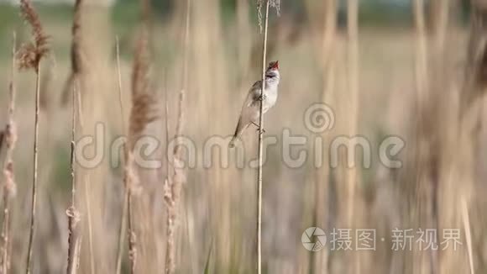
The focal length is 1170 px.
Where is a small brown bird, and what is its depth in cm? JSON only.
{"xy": [256, 100], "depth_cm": 212.8}
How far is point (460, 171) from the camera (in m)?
2.358
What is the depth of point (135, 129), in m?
2.086
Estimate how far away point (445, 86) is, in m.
2.242
